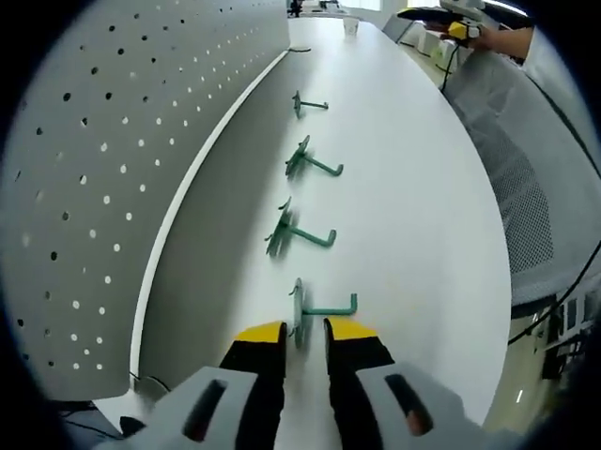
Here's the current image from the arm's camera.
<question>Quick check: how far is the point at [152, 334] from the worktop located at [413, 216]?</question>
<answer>~25.0 centimeters</answer>
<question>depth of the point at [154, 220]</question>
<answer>13.7 centimeters.</answer>
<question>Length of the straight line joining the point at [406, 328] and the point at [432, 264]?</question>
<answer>Close to 5.5 centimeters.</answer>
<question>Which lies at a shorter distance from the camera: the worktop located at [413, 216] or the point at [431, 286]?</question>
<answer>The point at [431, 286] is the nearer one.</answer>
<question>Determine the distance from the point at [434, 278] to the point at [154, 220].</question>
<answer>Just about 23.7 centimeters.</answer>
